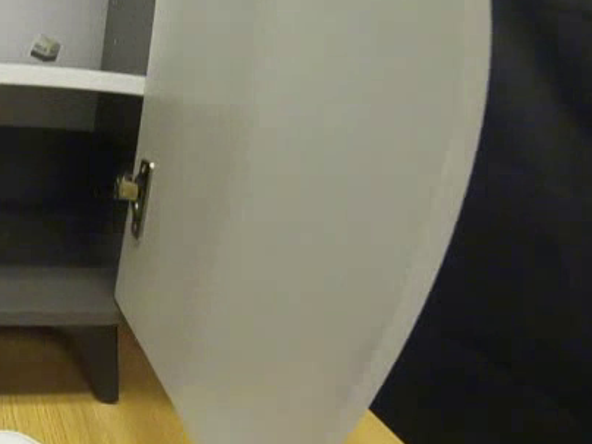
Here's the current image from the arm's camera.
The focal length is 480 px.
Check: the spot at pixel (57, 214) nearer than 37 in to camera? yes
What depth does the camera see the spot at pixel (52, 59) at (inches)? Close to 23.3 in.
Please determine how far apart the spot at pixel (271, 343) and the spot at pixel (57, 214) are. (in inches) 19.8 in
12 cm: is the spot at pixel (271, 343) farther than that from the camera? yes
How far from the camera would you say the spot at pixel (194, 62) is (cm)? Estimated at 28.6 cm.
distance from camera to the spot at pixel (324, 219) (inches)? About 7.3 in from the camera.
